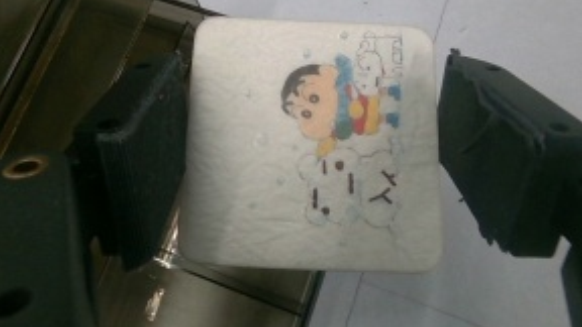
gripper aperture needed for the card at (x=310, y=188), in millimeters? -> approx. 51 mm
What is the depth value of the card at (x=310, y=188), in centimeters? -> approx. 8.6 cm
